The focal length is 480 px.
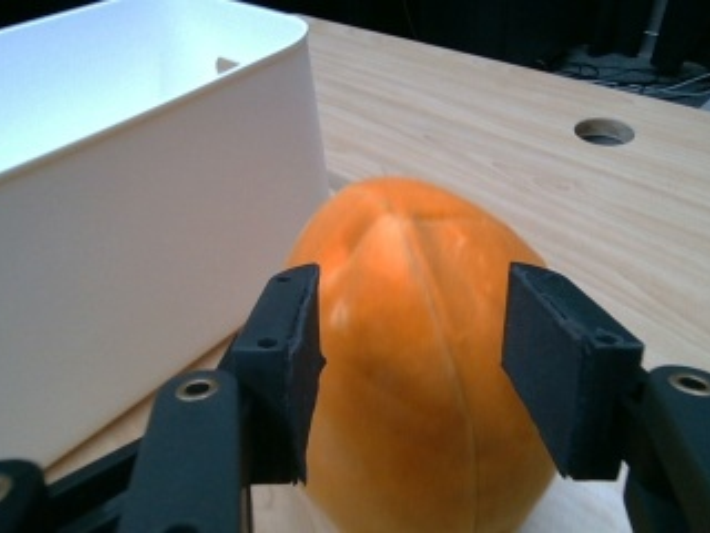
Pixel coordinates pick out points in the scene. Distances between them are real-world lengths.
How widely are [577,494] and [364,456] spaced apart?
5.26 inches

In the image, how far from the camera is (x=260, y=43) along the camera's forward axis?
28.2 centimetres

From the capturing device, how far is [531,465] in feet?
0.41

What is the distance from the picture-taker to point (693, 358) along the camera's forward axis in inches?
9.76

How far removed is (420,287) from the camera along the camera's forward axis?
121 millimetres

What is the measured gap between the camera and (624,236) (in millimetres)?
320

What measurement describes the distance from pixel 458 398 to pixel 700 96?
2.04m

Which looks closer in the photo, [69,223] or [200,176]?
[69,223]

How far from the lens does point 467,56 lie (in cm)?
56.7

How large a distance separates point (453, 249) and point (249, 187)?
13.4 cm

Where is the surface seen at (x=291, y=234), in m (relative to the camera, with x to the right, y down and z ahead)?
(-0.036, -0.018, 0.277)

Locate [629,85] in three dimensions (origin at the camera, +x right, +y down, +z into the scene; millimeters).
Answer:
(1021, -674, 1748)

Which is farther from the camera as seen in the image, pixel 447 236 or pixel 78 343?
pixel 78 343

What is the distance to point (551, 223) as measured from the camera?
33.8 centimetres

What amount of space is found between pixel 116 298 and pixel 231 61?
0.18 m

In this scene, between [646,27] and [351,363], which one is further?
[646,27]

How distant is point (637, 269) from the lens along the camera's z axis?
0.30m

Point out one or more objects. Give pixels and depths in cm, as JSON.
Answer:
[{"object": "toy", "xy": [424, 356], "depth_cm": 11.4}]
